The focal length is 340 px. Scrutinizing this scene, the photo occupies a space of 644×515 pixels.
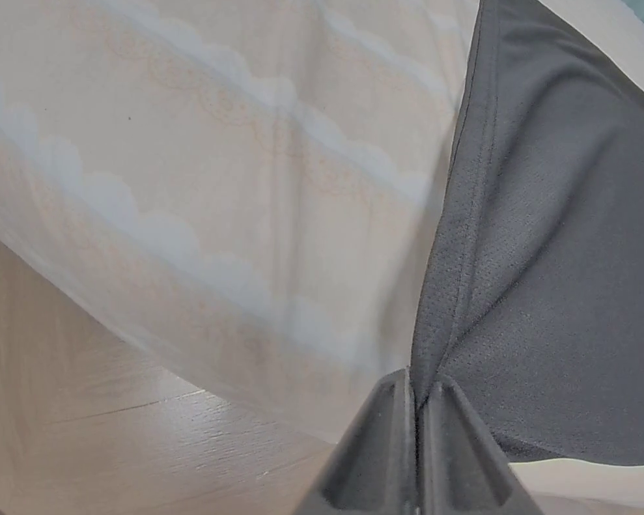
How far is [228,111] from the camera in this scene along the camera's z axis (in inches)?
5.37

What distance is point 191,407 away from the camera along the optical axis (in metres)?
0.476

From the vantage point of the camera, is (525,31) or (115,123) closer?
(115,123)

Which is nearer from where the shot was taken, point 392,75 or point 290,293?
point 290,293

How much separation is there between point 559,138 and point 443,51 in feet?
0.323

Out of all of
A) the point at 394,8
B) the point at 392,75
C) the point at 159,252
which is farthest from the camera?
the point at 394,8

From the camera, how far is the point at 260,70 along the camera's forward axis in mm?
145

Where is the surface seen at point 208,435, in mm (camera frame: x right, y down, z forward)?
(-169, 251, 469)

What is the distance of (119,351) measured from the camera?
0.472m

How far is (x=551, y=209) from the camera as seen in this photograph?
0.152 meters

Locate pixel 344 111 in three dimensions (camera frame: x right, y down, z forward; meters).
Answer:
(0.009, -0.069, 0.152)

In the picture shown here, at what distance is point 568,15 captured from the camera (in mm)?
317

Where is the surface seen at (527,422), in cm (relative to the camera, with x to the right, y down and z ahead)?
(8.4, 7.6, 12.4)

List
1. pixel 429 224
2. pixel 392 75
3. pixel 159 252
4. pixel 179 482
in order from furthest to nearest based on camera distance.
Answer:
1. pixel 179 482
2. pixel 392 75
3. pixel 429 224
4. pixel 159 252

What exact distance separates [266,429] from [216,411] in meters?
0.074

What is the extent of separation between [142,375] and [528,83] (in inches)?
22.33

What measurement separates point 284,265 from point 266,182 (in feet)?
0.108

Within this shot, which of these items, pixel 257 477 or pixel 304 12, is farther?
pixel 257 477

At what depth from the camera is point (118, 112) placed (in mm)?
124

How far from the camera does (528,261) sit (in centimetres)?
14.2

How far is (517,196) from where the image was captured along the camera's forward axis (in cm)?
14.8

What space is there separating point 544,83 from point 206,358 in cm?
26.5

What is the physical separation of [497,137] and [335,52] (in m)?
0.100
